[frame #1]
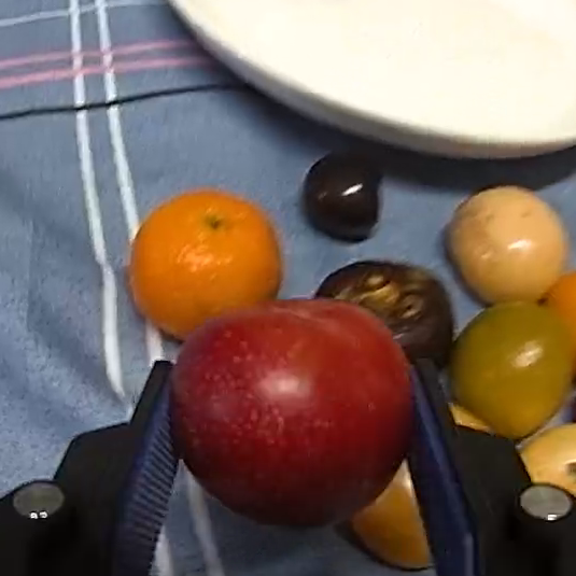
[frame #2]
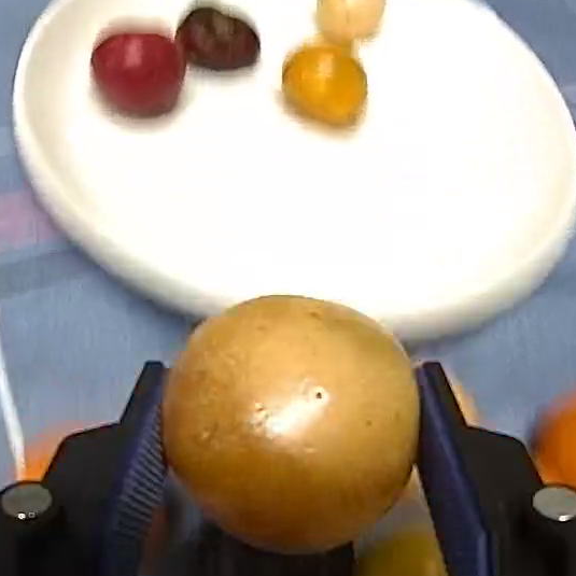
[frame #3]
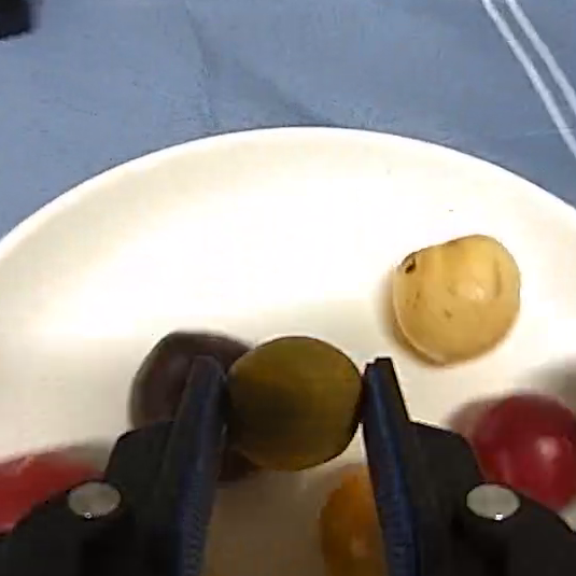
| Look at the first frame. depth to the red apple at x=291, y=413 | 0.096 m |
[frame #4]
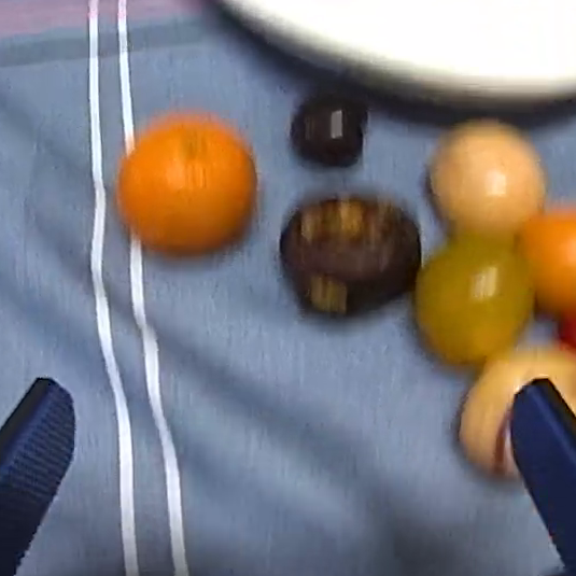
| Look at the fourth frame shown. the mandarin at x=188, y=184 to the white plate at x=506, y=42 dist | 0.193 m |
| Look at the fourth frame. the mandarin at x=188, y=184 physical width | 0.044 m |
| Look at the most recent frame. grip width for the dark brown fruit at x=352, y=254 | 0.045 m |
